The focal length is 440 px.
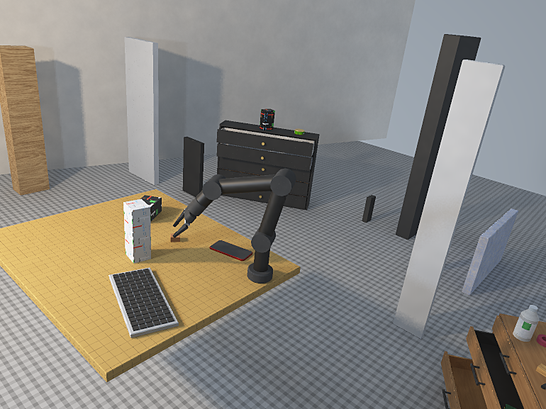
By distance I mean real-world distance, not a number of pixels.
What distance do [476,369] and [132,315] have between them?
4.776 ft

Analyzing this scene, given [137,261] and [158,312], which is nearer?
[158,312]

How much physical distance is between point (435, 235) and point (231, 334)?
3.820 feet

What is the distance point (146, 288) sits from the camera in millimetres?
1330

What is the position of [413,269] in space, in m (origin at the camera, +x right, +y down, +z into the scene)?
(0.746, 0.344, 2.338)

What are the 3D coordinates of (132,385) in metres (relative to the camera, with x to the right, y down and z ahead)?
(-0.621, 0.797, 1.926)

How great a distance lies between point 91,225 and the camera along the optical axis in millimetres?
1695

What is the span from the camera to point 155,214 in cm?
180.5

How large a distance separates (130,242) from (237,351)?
98.2 centimetres

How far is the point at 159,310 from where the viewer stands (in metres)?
1.246

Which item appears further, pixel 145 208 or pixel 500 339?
pixel 500 339

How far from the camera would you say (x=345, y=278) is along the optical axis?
2.904 m

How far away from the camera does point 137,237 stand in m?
1.451

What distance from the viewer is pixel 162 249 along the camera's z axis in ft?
5.183

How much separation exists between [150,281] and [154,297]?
88 mm

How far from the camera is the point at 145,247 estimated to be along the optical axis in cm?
148.3
